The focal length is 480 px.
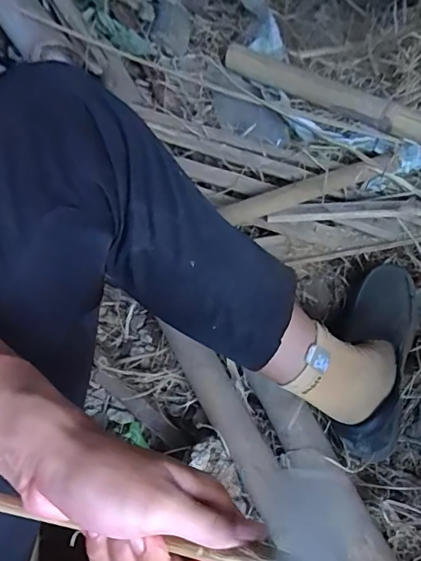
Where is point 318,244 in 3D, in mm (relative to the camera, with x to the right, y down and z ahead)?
(151, -43, 669)

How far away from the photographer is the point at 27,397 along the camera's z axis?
25.5 centimetres

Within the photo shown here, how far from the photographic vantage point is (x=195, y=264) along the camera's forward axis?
0.448m

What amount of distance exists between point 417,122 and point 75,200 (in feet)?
2.034

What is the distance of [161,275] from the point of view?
0.458m

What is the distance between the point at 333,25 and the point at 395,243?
0.576 metres

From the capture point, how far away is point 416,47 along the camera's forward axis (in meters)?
0.852

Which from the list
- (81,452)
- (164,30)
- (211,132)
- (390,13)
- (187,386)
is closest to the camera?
(81,452)

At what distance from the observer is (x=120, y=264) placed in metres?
0.466

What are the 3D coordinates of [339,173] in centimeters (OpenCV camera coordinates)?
(19.7, -15.2, 74.9)

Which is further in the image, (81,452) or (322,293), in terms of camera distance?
(322,293)

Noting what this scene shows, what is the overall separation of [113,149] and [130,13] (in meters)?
0.674

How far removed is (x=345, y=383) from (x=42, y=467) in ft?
1.193

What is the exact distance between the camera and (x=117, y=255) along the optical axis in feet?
1.519

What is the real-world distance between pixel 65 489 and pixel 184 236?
0.896 feet

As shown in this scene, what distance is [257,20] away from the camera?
103.1cm

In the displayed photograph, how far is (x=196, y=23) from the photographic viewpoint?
3.481 ft

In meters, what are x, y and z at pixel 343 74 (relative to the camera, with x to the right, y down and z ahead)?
(0.244, -0.353, 0.927)

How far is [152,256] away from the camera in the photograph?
0.453 metres

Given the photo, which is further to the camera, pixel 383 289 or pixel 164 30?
pixel 164 30

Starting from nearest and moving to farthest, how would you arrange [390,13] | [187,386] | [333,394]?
[333,394] → [187,386] → [390,13]

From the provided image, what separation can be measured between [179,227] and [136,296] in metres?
0.083

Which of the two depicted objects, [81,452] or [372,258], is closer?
[81,452]
